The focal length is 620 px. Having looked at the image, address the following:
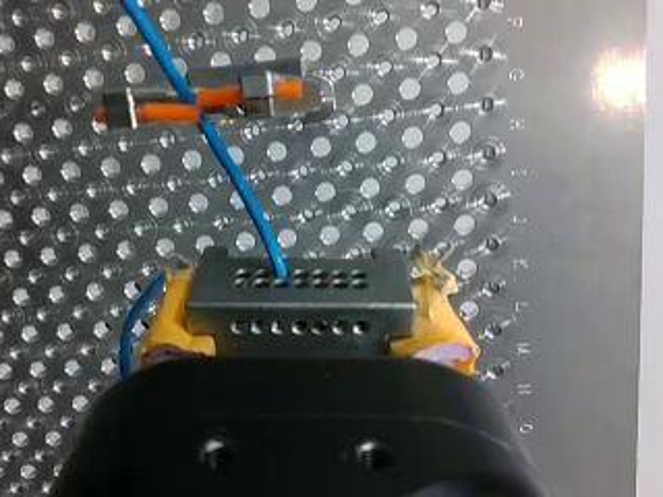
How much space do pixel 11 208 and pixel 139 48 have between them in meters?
0.110

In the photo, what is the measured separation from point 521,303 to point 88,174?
9.00 inches

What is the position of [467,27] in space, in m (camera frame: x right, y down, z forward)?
(0.061, -0.099, 0.287)

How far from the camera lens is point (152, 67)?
30.4 centimetres

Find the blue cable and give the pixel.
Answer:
[224, 158]

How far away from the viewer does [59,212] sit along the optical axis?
0.325 metres

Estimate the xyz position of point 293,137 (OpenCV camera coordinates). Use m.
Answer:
(-0.019, -0.054, 0.305)

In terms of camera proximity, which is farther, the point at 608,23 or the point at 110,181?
the point at 110,181

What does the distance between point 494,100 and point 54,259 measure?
23.8cm

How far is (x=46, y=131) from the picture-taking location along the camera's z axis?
316 mm

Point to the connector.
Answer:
(303, 297)

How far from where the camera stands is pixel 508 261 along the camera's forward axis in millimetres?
307

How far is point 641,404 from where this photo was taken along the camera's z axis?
332 millimetres

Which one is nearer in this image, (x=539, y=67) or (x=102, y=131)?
(x=539, y=67)

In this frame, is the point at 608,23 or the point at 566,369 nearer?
the point at 608,23

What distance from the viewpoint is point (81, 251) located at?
12.95 inches

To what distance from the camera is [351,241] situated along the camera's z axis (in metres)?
0.313

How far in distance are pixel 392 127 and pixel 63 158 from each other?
169 millimetres

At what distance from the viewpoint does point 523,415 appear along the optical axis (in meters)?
0.322
